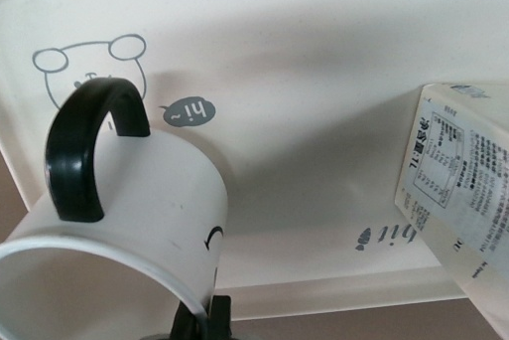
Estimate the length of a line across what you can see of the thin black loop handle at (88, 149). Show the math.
Actual size ≈ 5.2 cm
Opposite edges: (56, 208), (127, 80)
Size in the image = √((127 - 56)² + (208 - 80)²) = 146 px
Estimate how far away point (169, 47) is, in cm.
19.1
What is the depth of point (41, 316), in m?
0.172
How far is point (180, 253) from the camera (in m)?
0.137
